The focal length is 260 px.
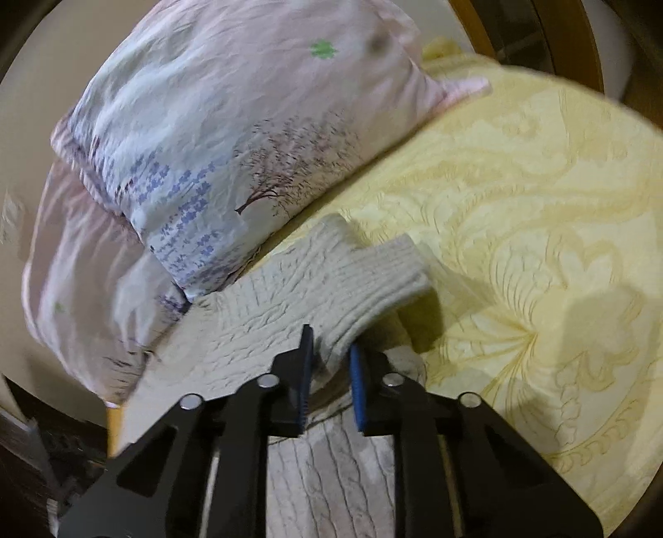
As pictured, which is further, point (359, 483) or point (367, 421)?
point (359, 483)

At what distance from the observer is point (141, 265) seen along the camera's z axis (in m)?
0.28

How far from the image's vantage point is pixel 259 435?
55mm

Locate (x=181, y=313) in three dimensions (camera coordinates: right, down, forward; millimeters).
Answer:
(-216, 62, 319)

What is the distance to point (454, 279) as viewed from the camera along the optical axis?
0.14 metres

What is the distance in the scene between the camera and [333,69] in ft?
0.56

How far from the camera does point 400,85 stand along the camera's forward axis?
199 mm

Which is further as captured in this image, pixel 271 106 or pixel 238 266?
pixel 238 266

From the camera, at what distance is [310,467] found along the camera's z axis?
12.2 centimetres

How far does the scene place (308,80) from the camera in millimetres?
173

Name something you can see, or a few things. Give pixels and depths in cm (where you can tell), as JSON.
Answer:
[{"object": "folded sleeve", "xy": [352, 285]}, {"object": "yellow bedspread", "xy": [538, 248], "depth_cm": 11.2}]

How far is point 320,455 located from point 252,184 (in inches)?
8.94

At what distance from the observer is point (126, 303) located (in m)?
0.28

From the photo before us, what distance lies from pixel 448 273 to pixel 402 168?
120 mm

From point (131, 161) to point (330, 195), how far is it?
231 millimetres

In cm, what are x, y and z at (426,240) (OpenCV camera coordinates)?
(6.5, -2.1, 16.4)

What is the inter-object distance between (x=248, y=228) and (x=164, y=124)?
0.475 ft

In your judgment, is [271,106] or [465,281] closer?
[465,281]
